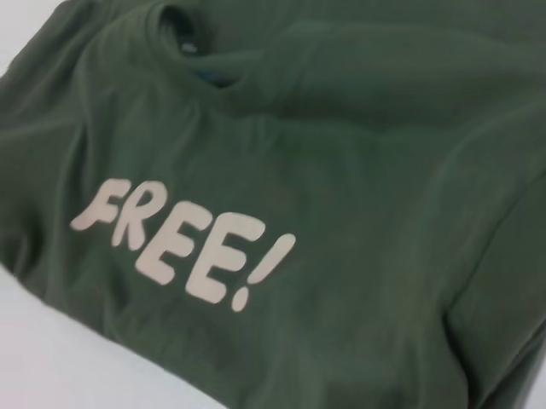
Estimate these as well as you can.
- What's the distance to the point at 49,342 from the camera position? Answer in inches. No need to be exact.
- 13 inches
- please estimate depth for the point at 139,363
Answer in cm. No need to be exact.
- 29 centimeters
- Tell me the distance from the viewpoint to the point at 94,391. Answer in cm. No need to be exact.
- 29 centimeters
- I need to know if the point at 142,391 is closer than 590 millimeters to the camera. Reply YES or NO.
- YES
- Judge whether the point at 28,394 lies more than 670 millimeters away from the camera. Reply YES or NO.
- NO
